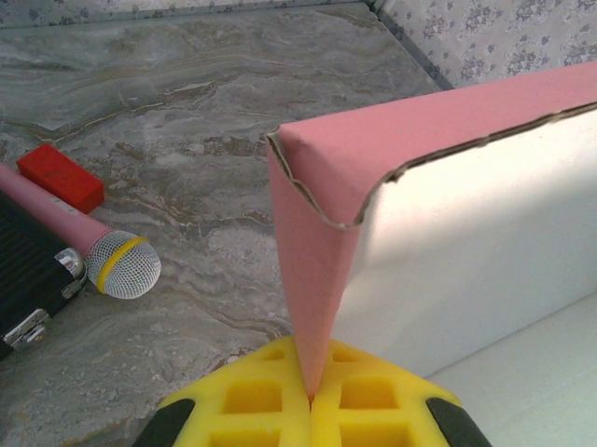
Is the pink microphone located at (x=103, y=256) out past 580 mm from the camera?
no
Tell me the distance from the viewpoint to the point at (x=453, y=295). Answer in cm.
about 13.1 cm
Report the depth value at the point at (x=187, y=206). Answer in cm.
about 36.9 cm
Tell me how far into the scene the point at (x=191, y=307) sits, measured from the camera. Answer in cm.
about 32.5 cm
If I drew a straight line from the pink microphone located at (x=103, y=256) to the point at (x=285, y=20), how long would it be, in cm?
about 49.4 cm
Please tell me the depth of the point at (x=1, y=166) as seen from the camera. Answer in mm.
about 293 mm
